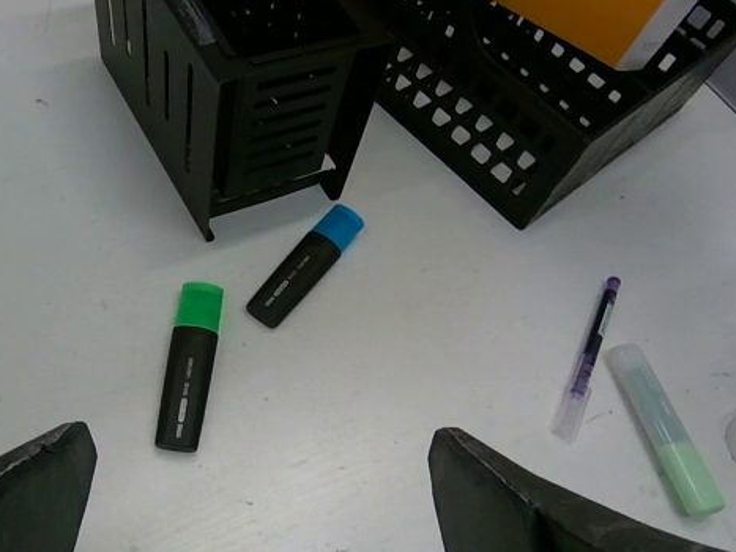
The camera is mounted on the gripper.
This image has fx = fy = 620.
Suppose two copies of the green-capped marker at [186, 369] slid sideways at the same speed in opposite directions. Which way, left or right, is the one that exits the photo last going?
Right.

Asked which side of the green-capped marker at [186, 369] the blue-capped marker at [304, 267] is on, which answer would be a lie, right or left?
Left.

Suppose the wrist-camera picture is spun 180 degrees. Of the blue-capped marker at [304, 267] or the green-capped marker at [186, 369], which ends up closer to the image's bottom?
The blue-capped marker.

